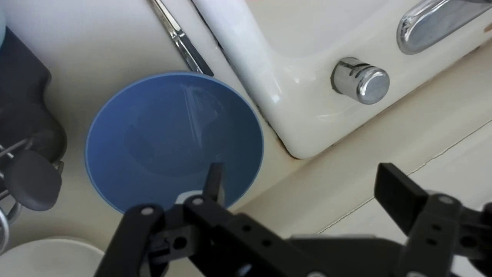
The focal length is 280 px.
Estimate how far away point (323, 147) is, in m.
0.389
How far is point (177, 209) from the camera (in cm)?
11.7
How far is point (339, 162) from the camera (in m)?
0.386
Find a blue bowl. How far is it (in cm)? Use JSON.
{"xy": [177, 124], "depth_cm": 31.9}
